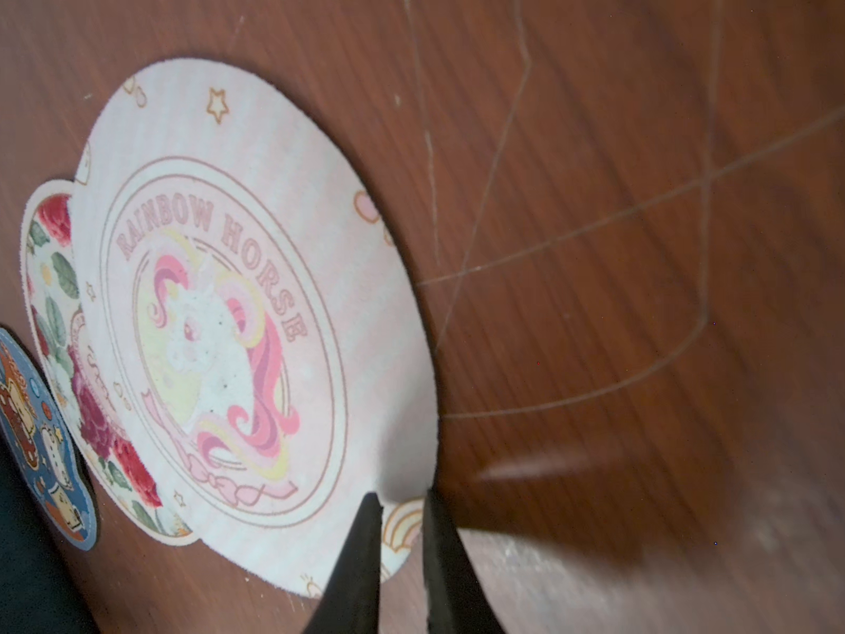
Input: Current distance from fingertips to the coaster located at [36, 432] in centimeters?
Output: Something like 34.4 cm.
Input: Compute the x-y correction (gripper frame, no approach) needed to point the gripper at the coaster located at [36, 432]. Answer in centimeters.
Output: Move the gripper 29.1 cm to the left and 11.5 cm down.
